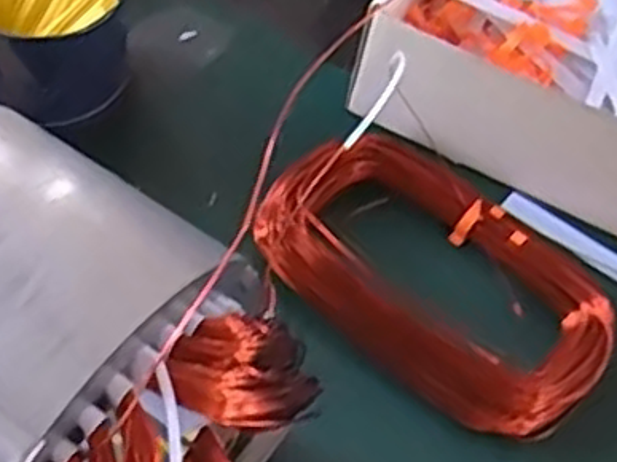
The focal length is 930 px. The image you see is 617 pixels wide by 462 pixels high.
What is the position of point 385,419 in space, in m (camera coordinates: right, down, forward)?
(0.032, 0.087, 0.452)

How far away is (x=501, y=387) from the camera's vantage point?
450mm

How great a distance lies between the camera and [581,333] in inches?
18.79

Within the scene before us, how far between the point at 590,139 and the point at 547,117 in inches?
0.96

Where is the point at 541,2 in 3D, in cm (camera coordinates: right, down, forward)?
(13.1, -13.5, 56.8)

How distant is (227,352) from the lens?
26.3cm

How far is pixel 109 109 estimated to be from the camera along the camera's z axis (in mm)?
536

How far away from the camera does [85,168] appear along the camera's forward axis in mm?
287

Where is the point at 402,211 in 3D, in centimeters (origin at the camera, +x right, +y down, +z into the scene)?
(4.8, -1.2, 52.7)

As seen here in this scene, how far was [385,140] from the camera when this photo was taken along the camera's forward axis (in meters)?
0.529

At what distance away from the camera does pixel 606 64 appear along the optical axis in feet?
1.821

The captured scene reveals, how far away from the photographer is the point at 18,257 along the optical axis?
0.779 ft

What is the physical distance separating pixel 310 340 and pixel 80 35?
0.205 m

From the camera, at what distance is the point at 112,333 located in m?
0.230

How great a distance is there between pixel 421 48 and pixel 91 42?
0.183 meters
